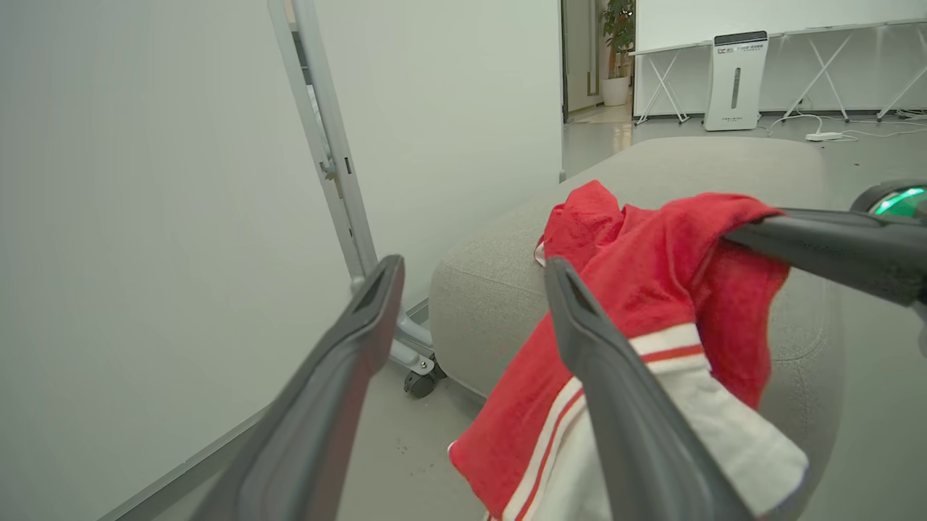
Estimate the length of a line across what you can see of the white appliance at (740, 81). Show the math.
True size ≈ 36.5 cm
Opposite edges: (710, 78), (760, 83)
Size in the image = √((760 - 710)² + (83 - 78)²) = 50 px
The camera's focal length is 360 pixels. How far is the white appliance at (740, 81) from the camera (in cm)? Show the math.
Depth = focal length × true size / size in the image = 360 × 36.5 / 50 = 262.8 cm
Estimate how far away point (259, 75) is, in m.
0.591
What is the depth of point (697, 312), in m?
0.134
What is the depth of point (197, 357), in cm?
58.5
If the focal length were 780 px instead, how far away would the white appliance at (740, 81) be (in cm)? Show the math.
Depth = focal length × true size / size in the image = 780 × 36.5 / 50 = 569.4 cm
